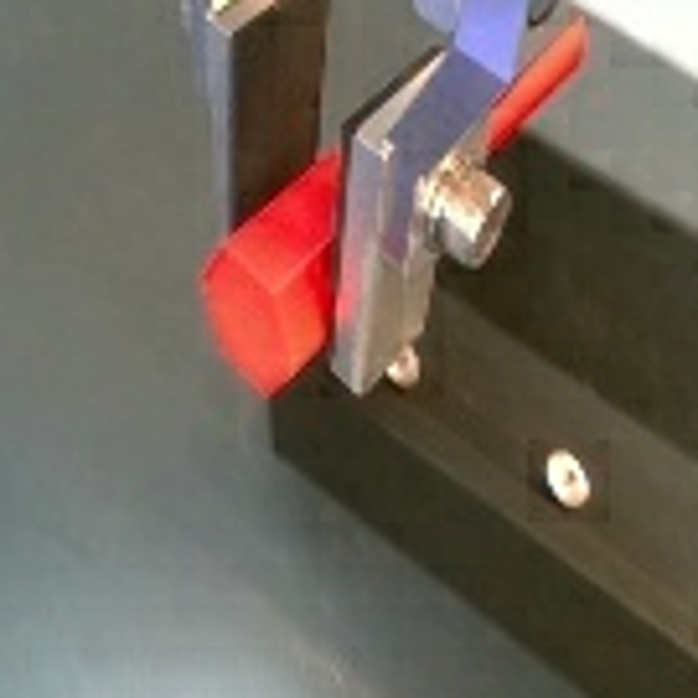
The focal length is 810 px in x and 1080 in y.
the fixture @ (628, 452) camera distance	23 cm
distance from camera to the spot at (452, 633)	21 cm
straight-line distance the fixture @ (628, 452) to the spot at (405, 612)	7 cm
camera-to-spot at (240, 566) distance	22 cm
the spot at (405, 612) depth value	22 cm
distance camera to the spot at (204, 121)	27 cm
range to the spot at (674, 462)	23 cm
